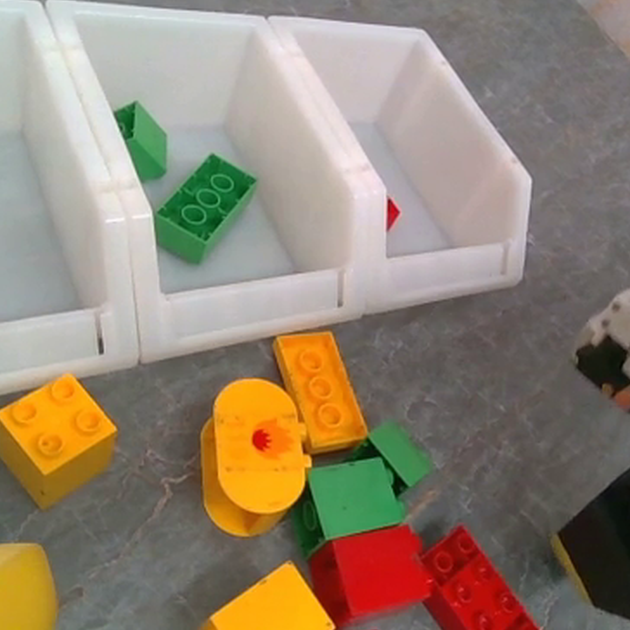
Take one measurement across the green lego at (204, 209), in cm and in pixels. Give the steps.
Actual size: about 3.6 cm
Edges: (180, 187), (228, 230)
Apparent size = sqrt((228 - 180)^2 + (230 - 187)^2) = 64 px
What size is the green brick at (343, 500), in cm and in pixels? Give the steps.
Actual size: about 4.8 cm
Edges: (293, 518), (392, 483)
Apparent size = sqrt((392 - 293)^2 + (518 - 483)^2) = 105 px
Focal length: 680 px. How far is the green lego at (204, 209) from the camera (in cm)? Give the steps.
Depth = focal length * actual size / apparent size = 680 * 3.6 / 64 = 38.2 cm
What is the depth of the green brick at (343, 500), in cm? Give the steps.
Depth = focal length * actual size / apparent size = 680 * 4.8 / 105 = 31.1 cm
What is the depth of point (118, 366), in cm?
29.5
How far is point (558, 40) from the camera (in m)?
0.736
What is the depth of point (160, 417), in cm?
31.9
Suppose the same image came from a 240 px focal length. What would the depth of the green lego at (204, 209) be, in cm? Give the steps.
Depth = focal length * actual size / apparent size = 240 * 3.6 / 64 = 13.5 cm
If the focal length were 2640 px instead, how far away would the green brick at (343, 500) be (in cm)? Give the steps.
Depth = focal length * actual size / apparent size = 2640 * 4.8 / 105 = 120.7 cm
